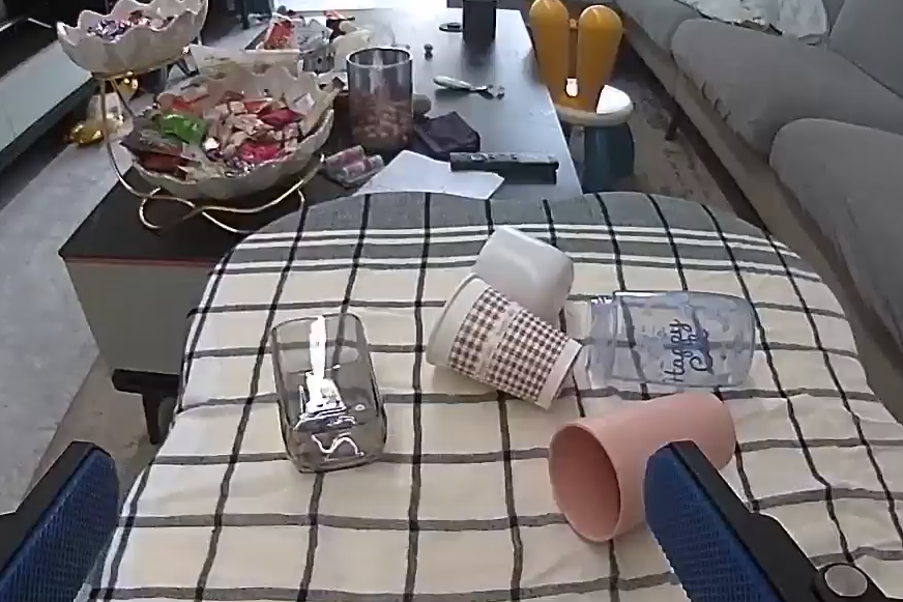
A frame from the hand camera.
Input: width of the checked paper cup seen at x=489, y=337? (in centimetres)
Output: The checked paper cup seen at x=489, y=337: about 5.7 cm.
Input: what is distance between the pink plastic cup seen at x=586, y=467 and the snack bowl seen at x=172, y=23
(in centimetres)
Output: Best guess: 60.8 cm.
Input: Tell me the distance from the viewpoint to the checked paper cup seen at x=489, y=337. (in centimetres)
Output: I'd say 41.4 cm.
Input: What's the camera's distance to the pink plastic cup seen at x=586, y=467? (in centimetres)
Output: It's about 35.6 cm away.
